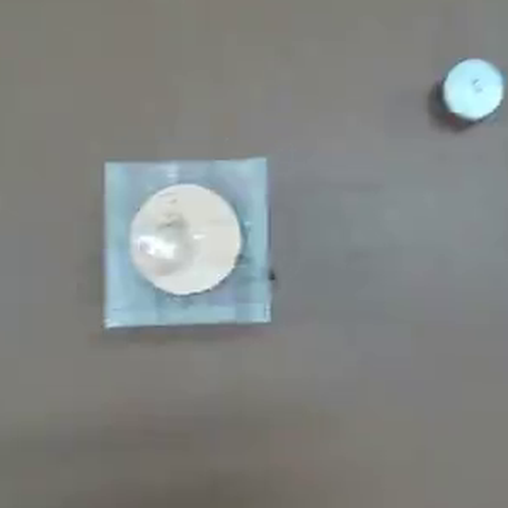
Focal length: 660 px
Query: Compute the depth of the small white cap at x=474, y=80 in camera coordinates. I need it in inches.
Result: approximately 23.2 in
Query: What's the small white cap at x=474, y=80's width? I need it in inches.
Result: approximately 2.2 in
